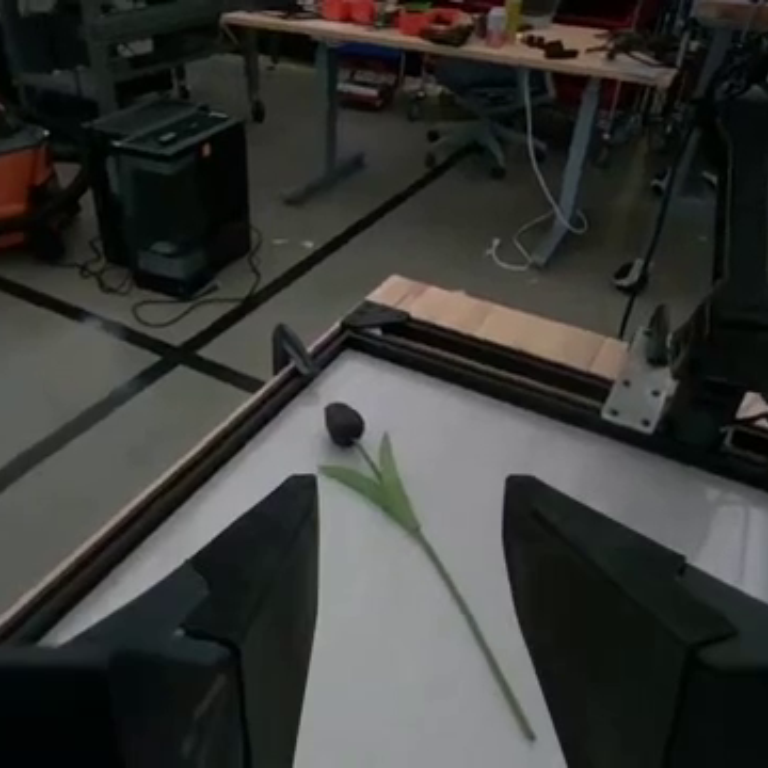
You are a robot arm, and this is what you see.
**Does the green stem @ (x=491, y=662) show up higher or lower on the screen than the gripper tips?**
Lower.

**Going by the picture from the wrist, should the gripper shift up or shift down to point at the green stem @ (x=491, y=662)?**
Down.

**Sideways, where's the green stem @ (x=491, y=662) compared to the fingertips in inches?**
Right 3.4 in.

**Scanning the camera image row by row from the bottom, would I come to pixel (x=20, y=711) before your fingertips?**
Yes.

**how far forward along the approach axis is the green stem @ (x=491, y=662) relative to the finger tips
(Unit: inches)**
11.6 in.

